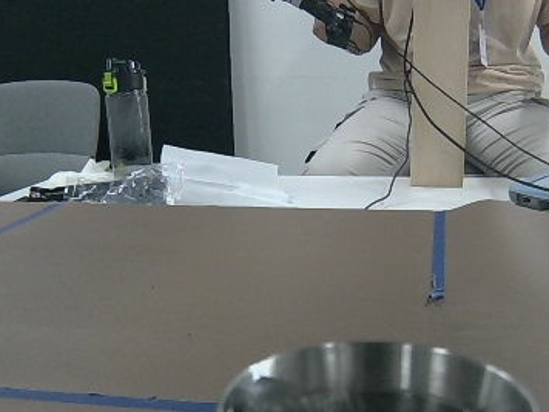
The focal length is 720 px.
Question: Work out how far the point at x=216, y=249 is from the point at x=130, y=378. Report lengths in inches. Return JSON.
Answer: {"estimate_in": 9.2}

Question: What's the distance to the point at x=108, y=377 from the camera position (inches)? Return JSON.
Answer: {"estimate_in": 14.8}

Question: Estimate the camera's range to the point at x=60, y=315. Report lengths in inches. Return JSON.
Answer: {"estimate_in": 18.3}

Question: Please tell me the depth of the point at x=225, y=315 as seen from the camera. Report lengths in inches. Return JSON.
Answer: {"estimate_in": 17.8}

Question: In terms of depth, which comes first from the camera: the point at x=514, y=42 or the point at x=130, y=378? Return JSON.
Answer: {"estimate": "point at x=130, y=378"}

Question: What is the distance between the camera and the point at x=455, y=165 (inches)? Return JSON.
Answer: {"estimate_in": 49.8}

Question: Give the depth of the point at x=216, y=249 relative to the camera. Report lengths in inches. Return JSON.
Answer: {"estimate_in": 23.6}

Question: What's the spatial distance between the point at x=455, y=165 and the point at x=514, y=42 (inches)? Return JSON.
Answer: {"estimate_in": 20.1}

